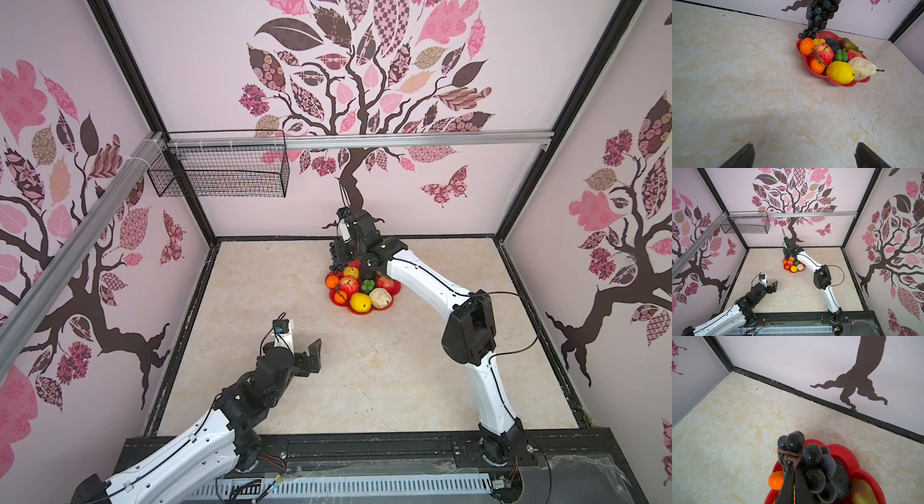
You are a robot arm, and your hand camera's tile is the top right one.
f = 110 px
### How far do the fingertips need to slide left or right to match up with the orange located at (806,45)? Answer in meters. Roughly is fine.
Right 0.01 m.

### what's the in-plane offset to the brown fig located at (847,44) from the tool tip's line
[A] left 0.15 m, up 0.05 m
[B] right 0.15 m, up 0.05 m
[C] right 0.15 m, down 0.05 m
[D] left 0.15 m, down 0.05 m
[B] right 0.15 m, up 0.05 m

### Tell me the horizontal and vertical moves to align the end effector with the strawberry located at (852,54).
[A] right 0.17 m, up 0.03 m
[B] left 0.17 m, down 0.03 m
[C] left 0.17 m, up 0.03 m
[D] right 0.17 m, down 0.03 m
[A] right 0.17 m, up 0.03 m

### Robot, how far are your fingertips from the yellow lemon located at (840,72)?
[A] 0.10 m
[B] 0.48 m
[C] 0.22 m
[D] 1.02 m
[C] 0.22 m

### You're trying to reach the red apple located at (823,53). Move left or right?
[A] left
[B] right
[B] right

